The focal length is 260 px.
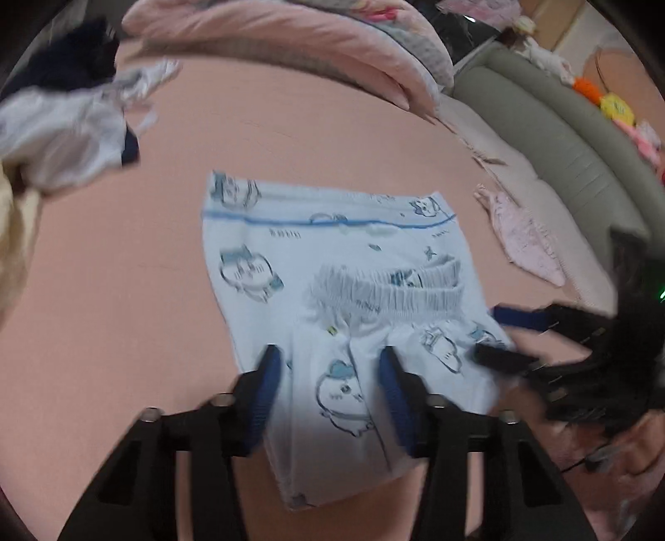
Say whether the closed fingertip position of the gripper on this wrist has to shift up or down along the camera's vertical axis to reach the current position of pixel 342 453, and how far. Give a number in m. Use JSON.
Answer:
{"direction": "down", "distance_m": 0.052}

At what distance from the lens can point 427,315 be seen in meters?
0.17

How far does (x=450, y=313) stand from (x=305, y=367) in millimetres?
114

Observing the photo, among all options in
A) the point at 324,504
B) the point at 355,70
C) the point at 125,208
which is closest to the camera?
the point at 324,504

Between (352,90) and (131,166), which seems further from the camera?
(352,90)

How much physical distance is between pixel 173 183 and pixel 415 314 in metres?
0.21

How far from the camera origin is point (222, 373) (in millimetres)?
120

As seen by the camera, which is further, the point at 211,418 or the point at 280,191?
the point at 280,191

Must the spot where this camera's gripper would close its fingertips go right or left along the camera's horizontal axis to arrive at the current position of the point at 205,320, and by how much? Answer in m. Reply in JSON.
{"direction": "left", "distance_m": 0.067}

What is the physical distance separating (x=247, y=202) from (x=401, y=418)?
169mm

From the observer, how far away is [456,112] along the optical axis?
777 mm

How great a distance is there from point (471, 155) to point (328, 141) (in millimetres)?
585

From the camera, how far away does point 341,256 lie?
0.19m

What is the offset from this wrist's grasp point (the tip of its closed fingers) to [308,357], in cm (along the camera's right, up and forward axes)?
(-1.0, -0.5, 0.7)

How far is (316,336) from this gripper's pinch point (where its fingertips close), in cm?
1.7

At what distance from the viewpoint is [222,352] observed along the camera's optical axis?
0.13m

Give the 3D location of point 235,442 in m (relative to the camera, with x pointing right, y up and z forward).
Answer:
(-0.027, -0.046, 0.062)

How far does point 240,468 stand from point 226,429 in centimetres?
5.6

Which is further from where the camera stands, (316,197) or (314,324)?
(316,197)

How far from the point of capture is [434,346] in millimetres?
163

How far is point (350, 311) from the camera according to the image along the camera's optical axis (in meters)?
0.15

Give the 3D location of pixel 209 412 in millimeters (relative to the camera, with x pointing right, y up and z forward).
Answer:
(-38, -40, 69)

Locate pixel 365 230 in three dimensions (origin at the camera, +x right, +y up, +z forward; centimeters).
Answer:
(3.2, 4.6, 21.1)

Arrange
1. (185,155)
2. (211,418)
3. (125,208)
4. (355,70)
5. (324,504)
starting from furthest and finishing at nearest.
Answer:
(355,70) > (185,155) > (125,208) > (324,504) > (211,418)

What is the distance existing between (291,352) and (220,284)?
0.186 feet

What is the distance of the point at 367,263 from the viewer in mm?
191

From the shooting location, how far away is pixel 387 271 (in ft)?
0.62
